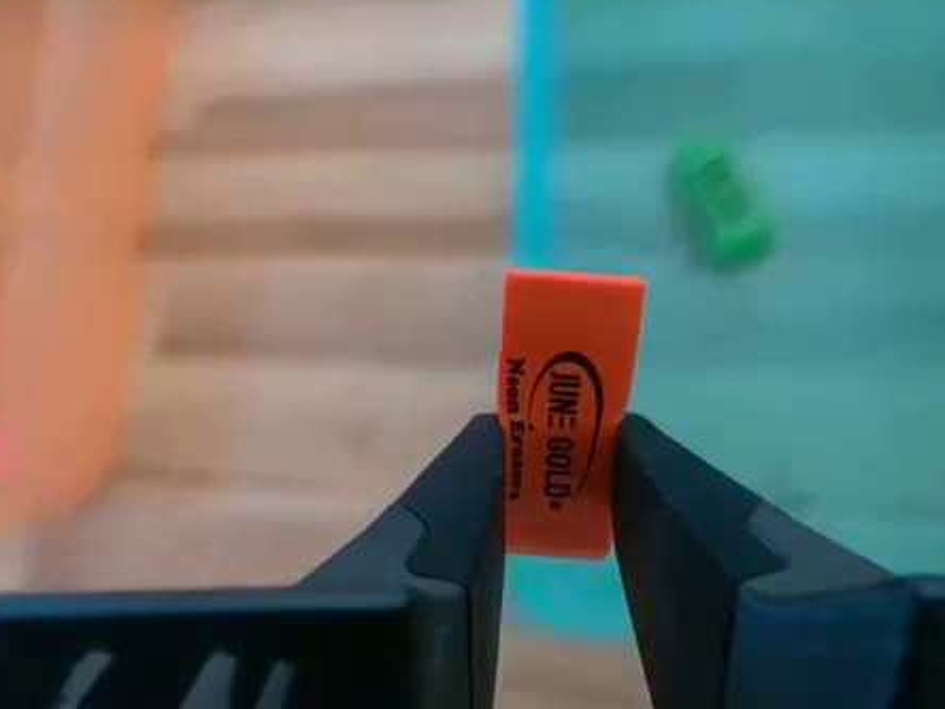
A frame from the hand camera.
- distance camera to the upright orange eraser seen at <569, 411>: 9.7 centimetres
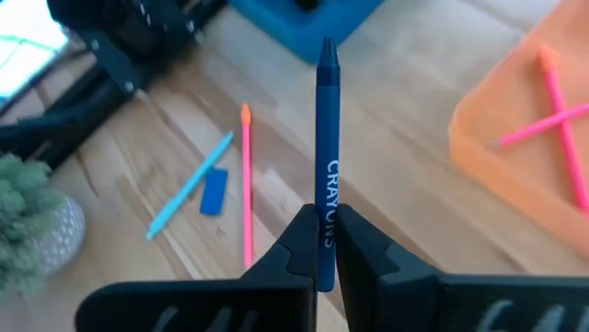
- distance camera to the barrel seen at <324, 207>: 9.9 centimetres
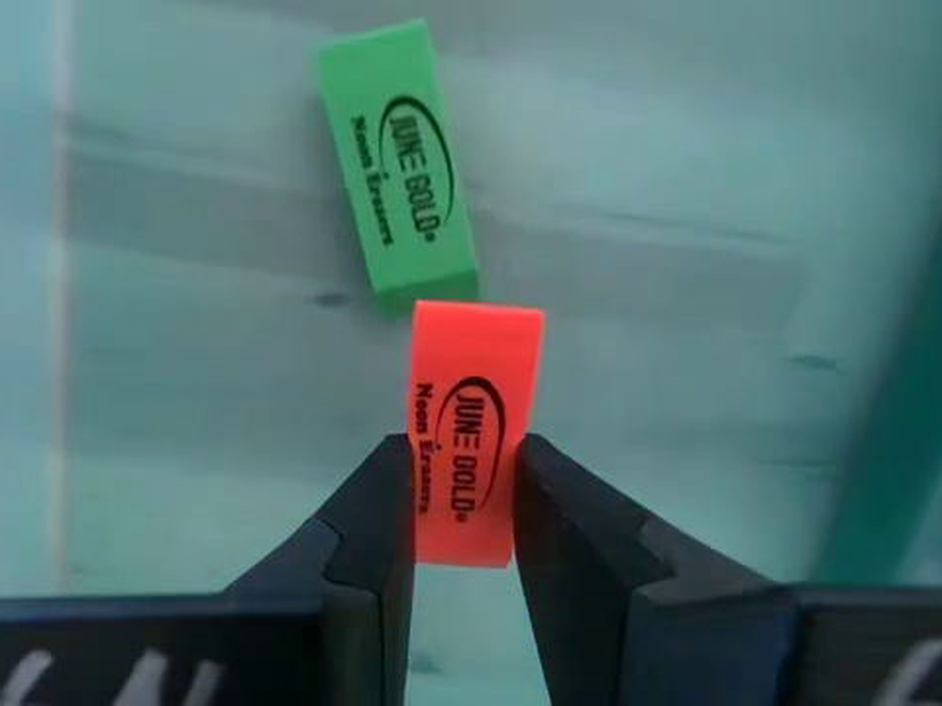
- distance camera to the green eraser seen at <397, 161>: 11.1 centimetres
